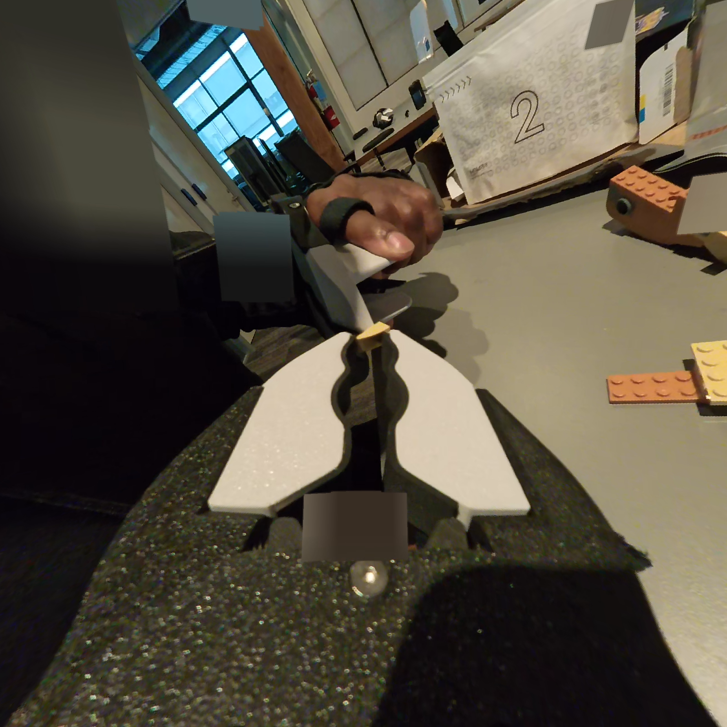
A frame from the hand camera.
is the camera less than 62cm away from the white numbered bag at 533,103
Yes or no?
Yes
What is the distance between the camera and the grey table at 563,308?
Approximately 21.3cm
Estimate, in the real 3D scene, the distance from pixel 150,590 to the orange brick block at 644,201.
Approximately 29.3cm
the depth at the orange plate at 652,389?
Approximately 14.8cm
